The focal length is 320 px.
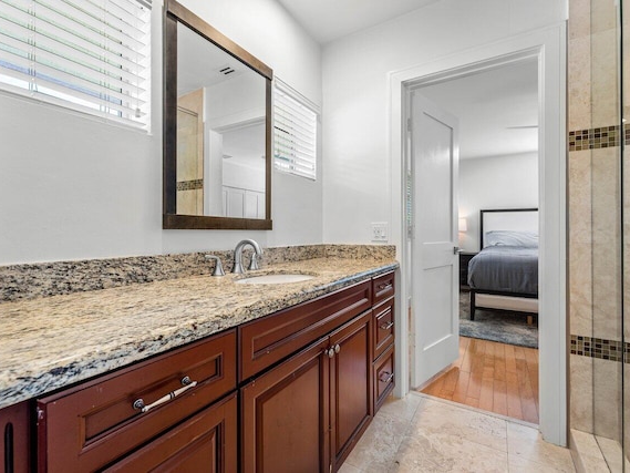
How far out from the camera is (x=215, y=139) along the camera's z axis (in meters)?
1.57

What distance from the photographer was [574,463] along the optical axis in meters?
1.49

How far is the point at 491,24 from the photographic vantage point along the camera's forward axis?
5.90 feet

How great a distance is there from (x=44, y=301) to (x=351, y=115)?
6.49 ft

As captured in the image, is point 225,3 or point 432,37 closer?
point 225,3

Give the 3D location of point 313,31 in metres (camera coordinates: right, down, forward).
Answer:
(-0.01, -1.42, 2.24)

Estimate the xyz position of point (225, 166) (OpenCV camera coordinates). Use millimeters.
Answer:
(-451, -353, 1642)

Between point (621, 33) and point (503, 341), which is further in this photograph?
point (503, 341)

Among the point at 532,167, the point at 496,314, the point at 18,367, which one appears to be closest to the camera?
the point at 18,367

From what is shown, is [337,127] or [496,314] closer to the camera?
[337,127]

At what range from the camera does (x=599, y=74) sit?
4.85ft

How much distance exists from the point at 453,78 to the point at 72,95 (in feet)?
6.44

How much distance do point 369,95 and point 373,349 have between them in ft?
5.34

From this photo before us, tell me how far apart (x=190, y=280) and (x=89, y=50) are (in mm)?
867

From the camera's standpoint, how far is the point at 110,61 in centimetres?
116

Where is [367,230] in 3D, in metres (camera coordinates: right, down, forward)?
(0.36, -0.04, 2.19)

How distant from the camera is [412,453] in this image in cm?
154

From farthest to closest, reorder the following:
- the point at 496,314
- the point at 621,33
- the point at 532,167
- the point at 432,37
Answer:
1. the point at 532,167
2. the point at 496,314
3. the point at 432,37
4. the point at 621,33

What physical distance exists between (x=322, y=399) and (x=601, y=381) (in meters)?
1.34

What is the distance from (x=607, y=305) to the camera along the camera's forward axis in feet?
4.76

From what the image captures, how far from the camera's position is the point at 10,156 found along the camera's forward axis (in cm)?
92

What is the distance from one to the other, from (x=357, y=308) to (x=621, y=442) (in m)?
1.26

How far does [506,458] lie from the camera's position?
5.00 feet
